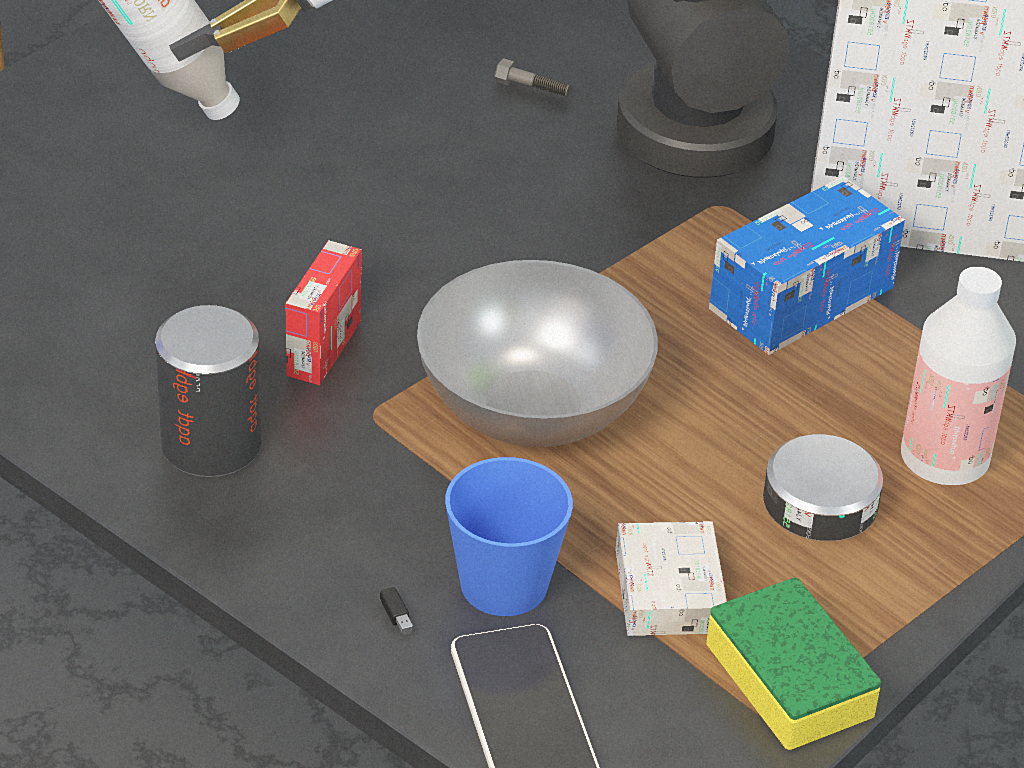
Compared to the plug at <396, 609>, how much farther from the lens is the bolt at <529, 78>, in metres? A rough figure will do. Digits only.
0.5
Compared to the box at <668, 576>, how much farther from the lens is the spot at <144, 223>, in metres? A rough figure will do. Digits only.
0.3
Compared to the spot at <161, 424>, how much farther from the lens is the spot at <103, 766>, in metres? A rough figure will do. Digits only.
0.6
